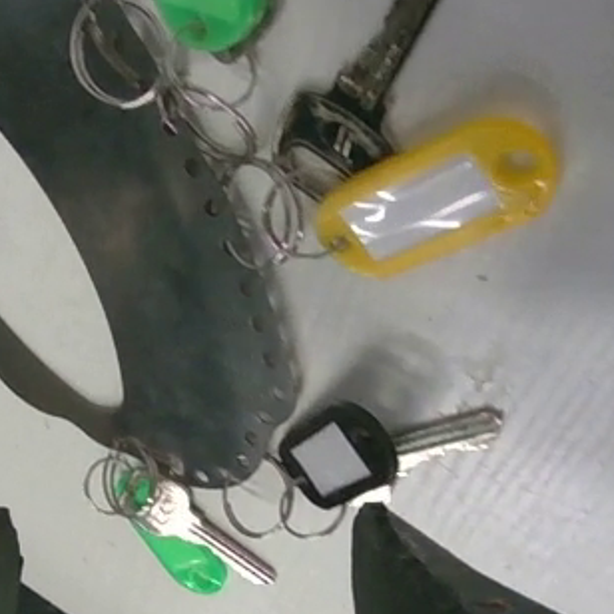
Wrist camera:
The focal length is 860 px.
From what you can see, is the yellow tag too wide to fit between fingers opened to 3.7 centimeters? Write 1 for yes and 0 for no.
0
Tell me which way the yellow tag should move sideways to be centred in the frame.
left
